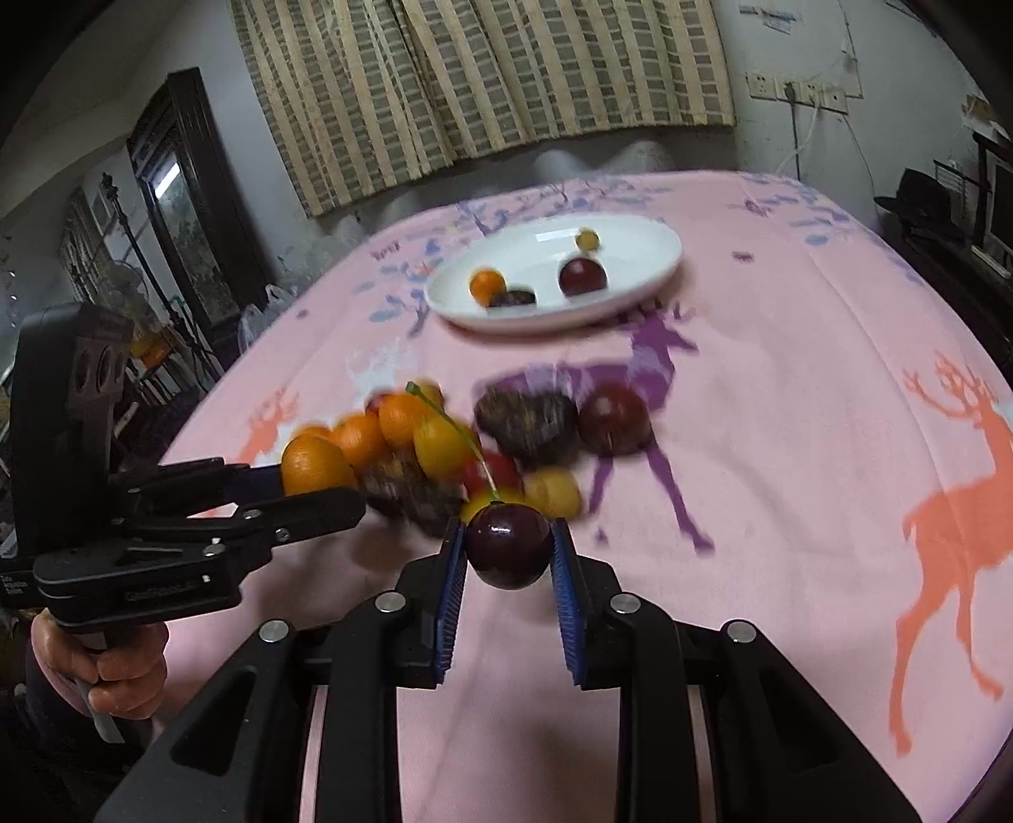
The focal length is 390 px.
[request] In the displayed image, does the yellow-green fruit @ (550, 490) lie down or up relative to the white plate @ (638, 252)?
Options: up | down
[reply] down
[request] Is the dark round fruit @ (613, 421) under 7 cm wide?
Options: Yes | No
[reply] Yes
[request] Which way, closer to the camera or farther from it, must the white plate @ (638, 252) be carried to arrive at the yellow-green fruit @ (550, 490)?
Options: closer | farther
[reply] closer
[request] To get to the wrinkled dark fruit @ (532, 430), which way along the depth axis does the white plate @ (638, 252) move, closer to the camera or farther from it?
Options: farther | closer
[reply] closer
[request] would the white plate @ (638, 252) travel farther from the camera or closer to it on its way to the dark round fruit @ (613, 421)?
Options: farther | closer
[reply] closer
[request] To place the white plate @ (638, 252) at the wrinkled dark fruit @ (532, 430), would a person move it down or up in the picture?
Options: up | down
[reply] down
